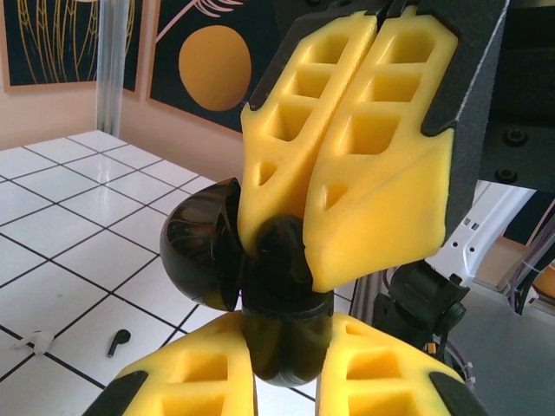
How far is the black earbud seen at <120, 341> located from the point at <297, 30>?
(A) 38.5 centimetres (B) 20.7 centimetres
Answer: A
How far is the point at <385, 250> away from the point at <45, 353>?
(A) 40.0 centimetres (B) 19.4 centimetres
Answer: A
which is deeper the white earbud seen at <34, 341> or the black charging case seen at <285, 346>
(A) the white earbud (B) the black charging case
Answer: A
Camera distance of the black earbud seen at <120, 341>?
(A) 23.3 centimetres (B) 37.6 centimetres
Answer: B
